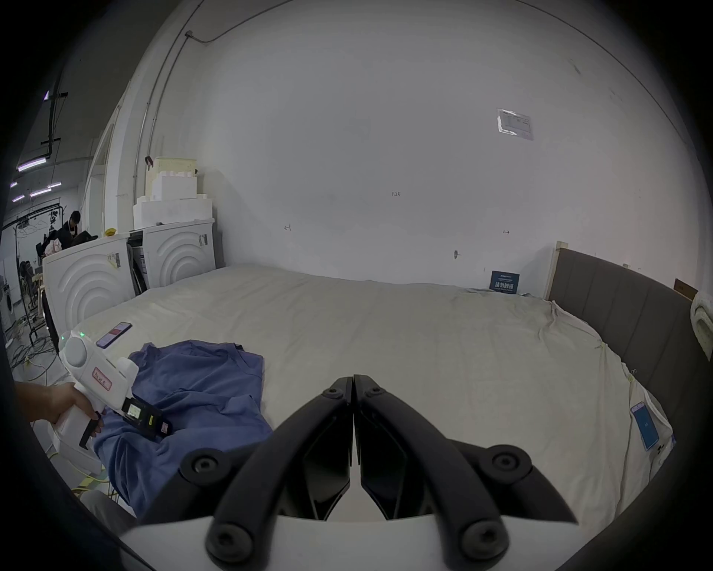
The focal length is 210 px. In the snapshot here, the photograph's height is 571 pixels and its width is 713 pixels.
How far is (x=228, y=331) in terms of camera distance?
537mm

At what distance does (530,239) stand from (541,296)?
351mm

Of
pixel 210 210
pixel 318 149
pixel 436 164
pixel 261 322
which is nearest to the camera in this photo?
pixel 261 322

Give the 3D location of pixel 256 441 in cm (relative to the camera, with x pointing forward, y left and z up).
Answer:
(24.8, 15.8, -24.3)

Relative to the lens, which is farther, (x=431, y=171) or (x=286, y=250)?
(x=286, y=250)

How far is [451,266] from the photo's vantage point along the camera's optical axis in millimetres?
1045

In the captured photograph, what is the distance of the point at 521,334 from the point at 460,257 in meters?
0.566

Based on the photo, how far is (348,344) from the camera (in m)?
0.534

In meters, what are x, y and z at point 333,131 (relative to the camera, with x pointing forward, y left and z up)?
(0.984, 0.135, 0.878)

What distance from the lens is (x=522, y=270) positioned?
934mm

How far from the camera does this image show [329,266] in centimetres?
122.4

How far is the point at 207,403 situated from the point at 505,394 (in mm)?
595

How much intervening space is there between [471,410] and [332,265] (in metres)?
1.031

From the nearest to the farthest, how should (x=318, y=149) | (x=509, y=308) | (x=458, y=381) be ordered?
(x=458, y=381)
(x=509, y=308)
(x=318, y=149)

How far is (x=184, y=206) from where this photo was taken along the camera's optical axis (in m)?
1.012

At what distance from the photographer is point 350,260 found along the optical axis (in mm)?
1180

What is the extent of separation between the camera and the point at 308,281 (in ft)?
3.380

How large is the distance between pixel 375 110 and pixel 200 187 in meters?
1.508

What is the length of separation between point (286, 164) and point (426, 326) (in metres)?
1.184

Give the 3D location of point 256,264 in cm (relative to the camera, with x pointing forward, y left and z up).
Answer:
(136.9, 70.2, 15.2)

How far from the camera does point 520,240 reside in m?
0.897

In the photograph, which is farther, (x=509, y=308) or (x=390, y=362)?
(x=509, y=308)

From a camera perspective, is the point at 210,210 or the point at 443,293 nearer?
the point at 443,293
